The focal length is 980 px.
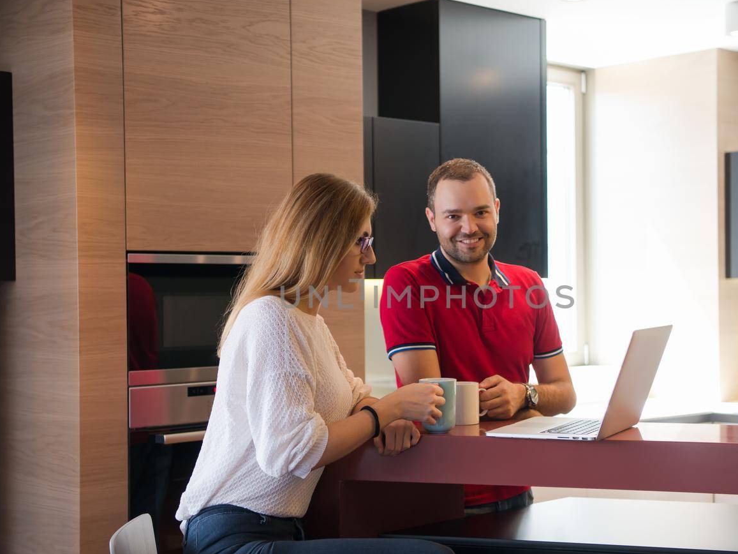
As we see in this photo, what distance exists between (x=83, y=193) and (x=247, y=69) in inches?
27.6

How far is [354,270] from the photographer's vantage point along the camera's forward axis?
6.07 ft

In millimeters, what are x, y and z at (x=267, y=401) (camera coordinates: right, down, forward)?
(-167, 205, 1617)

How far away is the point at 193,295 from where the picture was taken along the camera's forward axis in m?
3.13

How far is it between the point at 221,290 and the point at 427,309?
110cm

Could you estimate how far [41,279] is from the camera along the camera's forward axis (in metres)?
2.96

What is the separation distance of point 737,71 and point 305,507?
4447 mm

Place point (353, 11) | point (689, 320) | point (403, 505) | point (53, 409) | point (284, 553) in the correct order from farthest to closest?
point (689, 320), point (353, 11), point (53, 409), point (403, 505), point (284, 553)

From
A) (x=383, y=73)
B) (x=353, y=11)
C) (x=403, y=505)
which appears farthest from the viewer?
(x=383, y=73)

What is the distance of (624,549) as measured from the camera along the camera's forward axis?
177 centimetres

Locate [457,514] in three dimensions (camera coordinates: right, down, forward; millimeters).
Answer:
(185, 496, 2026)

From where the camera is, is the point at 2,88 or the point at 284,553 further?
the point at 2,88

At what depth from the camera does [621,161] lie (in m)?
5.69

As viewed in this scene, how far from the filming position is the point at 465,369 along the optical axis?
231 cm

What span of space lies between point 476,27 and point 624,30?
906 mm

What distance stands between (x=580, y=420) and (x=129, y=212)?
162 cm

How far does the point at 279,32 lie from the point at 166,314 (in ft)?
3.32

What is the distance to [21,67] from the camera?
3013 mm

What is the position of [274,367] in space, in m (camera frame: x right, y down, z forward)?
(-0.16, 0.15, 1.63)

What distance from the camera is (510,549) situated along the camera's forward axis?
184 centimetres

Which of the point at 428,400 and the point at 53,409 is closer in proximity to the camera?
the point at 428,400

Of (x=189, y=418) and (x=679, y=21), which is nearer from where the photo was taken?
(x=189, y=418)

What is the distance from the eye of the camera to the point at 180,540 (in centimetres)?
301
